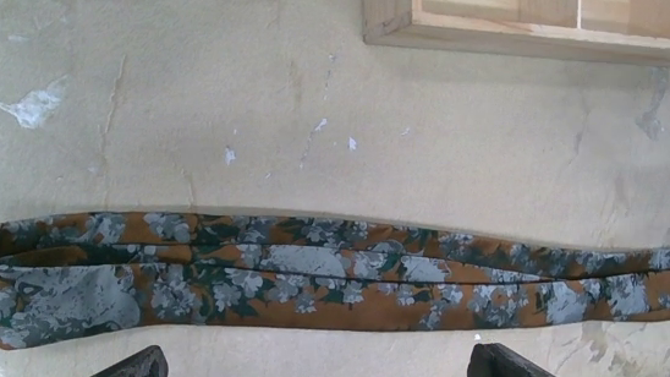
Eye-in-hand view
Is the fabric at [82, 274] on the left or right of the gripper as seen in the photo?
Left.
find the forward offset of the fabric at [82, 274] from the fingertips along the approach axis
6.1 centimetres.
